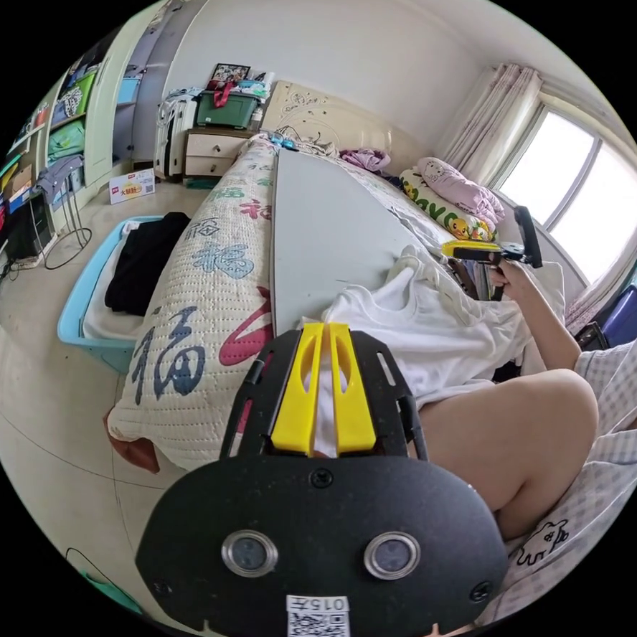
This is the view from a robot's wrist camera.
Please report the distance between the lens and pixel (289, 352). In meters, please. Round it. 0.10 m.
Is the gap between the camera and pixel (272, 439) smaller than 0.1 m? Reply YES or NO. YES.
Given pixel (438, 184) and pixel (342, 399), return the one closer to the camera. Pixel (342, 399).
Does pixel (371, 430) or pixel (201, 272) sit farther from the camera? Pixel (201, 272).
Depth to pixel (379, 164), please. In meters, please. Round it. 1.59 m.
